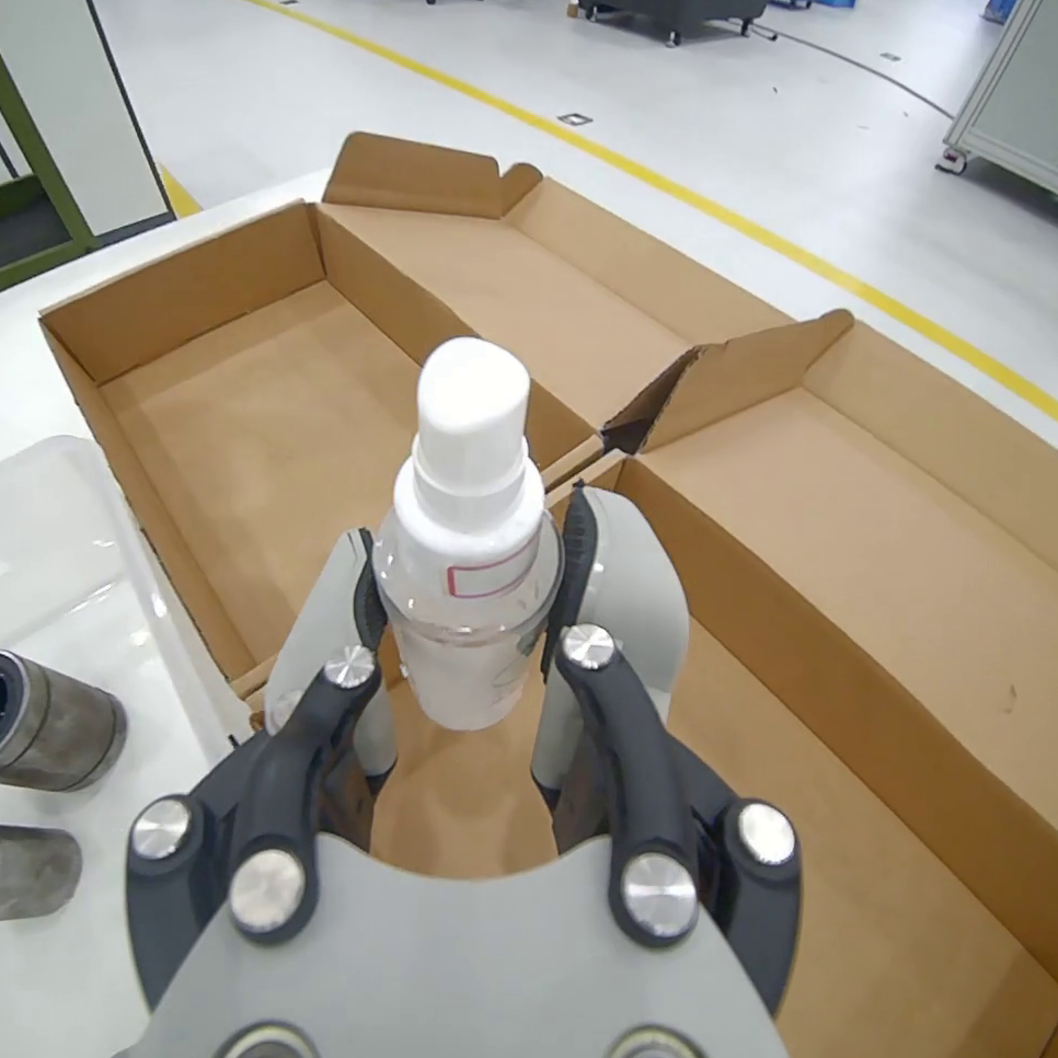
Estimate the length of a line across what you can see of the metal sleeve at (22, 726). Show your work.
Real size ≈ 5.2 cm
Edges: (13, 785), (32, 661)
Size in the image = √((32 − 13)² + (785 − 661)²) = 125 px
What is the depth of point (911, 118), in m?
2.098
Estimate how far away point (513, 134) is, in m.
1.935
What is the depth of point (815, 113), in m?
2.081
